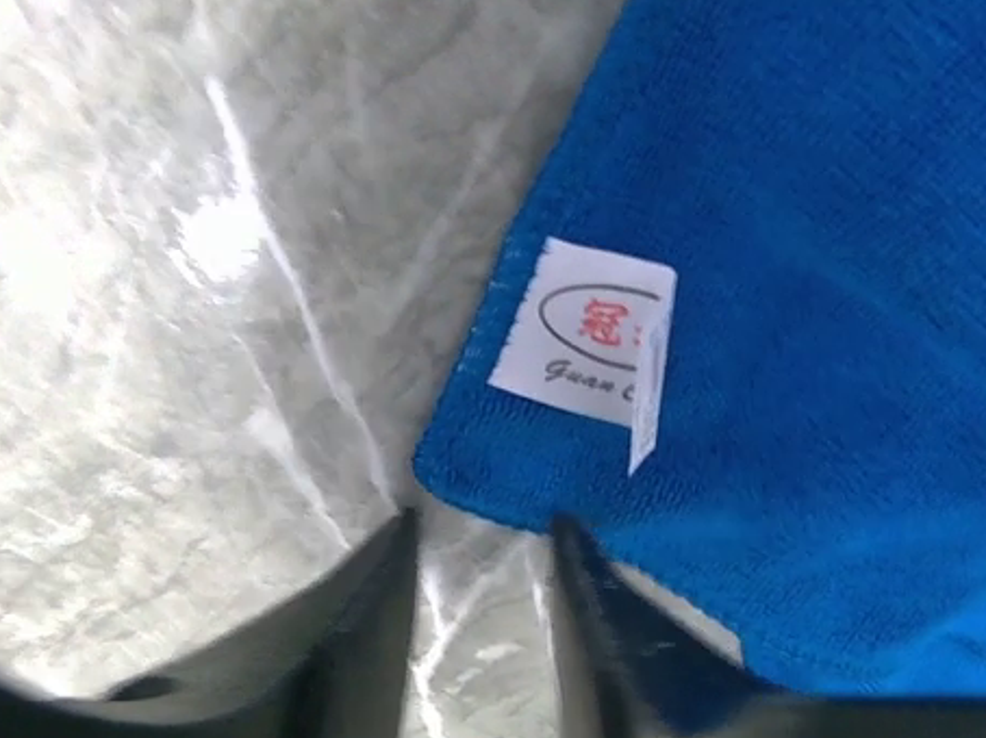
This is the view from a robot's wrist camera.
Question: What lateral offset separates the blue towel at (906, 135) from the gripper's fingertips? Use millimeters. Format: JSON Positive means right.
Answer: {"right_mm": 50}

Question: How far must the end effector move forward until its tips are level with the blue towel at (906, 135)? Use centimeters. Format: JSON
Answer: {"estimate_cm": 0.5}

